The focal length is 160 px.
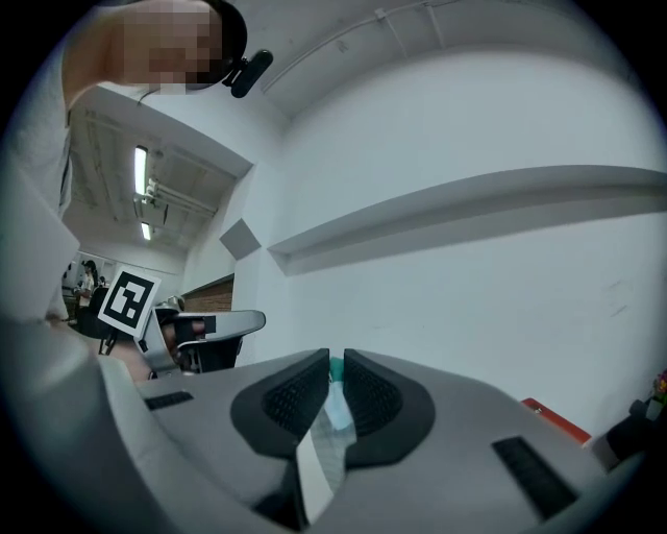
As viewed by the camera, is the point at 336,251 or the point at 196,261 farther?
the point at 196,261

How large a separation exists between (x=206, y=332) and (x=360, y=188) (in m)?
0.659

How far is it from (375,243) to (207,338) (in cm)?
66.2

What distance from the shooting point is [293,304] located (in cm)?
89.6

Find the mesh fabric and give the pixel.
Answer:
(331, 422)

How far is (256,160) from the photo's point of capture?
1.015 metres

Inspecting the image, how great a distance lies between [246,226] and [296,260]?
36.0 cm

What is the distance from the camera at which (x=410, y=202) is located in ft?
1.722

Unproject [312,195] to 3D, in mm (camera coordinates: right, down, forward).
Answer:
(-122, -383, 767)

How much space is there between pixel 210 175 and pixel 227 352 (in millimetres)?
3098

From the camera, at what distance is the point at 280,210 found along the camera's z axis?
0.911m

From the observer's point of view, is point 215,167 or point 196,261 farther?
point 196,261

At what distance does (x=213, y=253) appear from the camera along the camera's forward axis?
183.7cm

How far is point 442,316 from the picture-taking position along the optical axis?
1.583ft

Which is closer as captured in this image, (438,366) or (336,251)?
(438,366)

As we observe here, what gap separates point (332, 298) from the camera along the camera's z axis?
29.68 inches

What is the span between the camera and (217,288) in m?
1.829

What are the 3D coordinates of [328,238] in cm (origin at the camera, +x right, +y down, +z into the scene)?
(-3.5, -16.2, 80.6)
